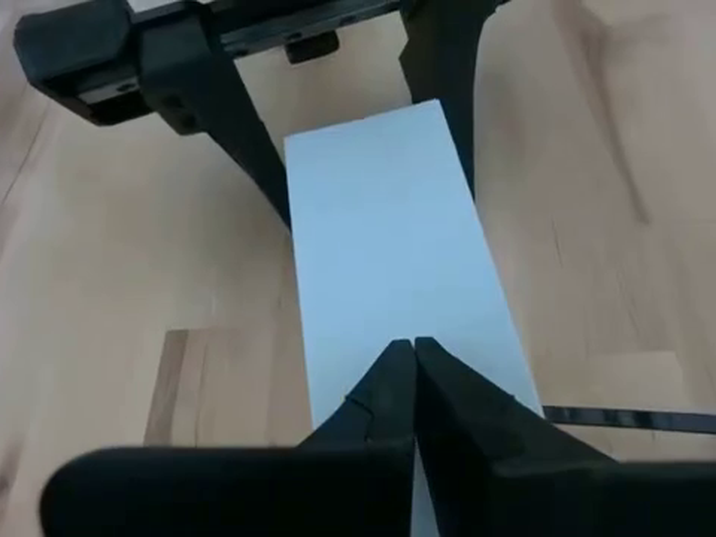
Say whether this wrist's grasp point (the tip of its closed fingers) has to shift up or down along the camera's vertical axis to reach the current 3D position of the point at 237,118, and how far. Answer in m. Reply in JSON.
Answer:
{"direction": "up", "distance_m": 0.062}

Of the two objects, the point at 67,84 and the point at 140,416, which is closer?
the point at 67,84

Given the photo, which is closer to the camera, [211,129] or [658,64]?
[211,129]

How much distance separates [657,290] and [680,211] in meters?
0.03

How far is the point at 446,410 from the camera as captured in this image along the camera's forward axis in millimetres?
76

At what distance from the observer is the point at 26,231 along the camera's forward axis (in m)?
0.20

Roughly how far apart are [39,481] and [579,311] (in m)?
0.17

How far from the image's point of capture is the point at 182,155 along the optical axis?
200 mm

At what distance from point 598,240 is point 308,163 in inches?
3.70

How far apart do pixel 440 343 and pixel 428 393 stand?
0.062 feet

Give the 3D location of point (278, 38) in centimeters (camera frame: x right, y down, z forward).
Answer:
(-2.5, -7.2, 15.1)

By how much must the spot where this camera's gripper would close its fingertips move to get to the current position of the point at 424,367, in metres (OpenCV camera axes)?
(-0.001, -0.001, -0.021)

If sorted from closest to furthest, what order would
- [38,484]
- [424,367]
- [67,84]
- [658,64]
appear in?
[424,367], [67,84], [38,484], [658,64]

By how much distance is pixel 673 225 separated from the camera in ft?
0.49

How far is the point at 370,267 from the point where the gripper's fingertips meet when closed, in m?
0.02

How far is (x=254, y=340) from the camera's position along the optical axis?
158 mm

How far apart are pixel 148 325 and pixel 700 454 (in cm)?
16.9

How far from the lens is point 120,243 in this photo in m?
0.19

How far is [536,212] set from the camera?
15.9 cm

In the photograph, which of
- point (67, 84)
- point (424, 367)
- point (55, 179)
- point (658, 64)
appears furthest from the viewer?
point (55, 179)

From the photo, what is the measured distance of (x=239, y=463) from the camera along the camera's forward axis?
0.04 metres

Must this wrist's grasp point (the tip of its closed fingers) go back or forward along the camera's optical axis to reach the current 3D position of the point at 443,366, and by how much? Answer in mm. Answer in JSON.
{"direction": "back", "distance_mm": 20}

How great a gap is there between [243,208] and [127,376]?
7.1 centimetres

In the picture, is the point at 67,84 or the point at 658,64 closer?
the point at 67,84

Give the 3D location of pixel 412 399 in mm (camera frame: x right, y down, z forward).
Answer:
(8, 20, 75)

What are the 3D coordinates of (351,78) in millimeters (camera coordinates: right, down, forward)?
(-3, -80, 203)

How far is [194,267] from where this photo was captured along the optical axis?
0.17m
